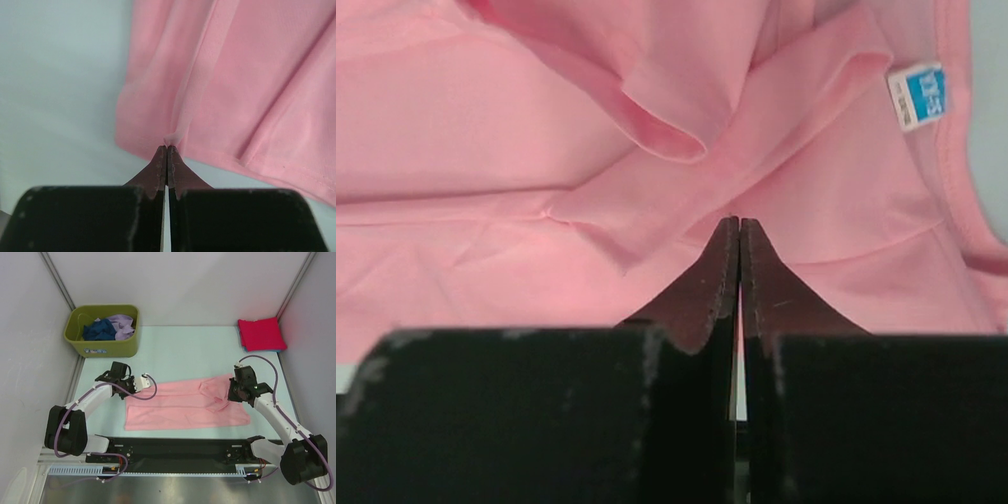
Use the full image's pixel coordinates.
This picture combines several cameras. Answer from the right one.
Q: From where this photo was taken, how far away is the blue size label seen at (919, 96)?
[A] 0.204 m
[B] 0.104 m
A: A
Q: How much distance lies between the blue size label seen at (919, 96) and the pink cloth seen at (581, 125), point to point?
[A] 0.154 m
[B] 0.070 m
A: A
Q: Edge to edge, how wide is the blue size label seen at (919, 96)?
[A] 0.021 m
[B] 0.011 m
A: A
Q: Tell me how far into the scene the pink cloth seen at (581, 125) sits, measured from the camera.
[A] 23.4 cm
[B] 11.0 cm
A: A
